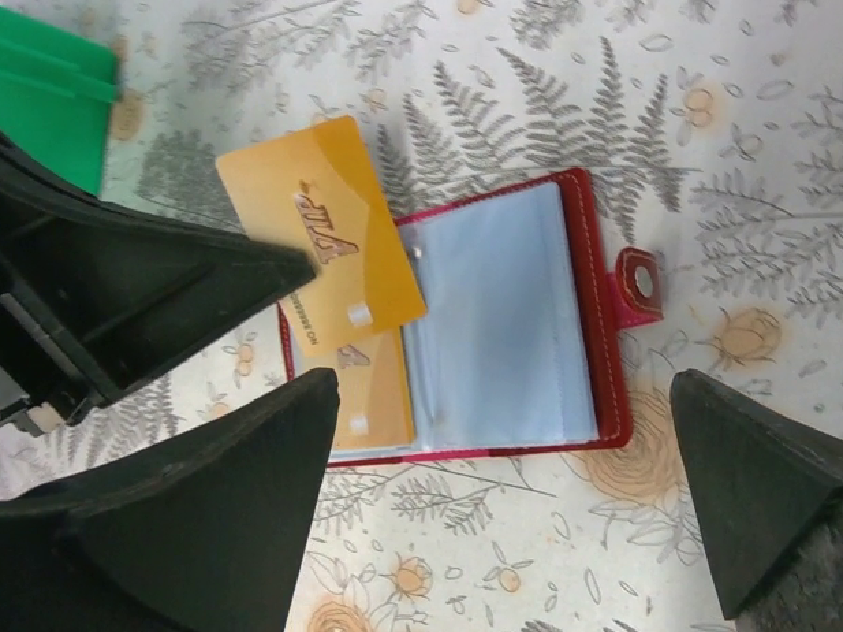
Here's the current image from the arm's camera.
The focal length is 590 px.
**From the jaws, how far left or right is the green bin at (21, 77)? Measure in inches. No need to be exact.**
Left by 10in.

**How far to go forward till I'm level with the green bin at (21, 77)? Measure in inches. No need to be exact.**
8in.

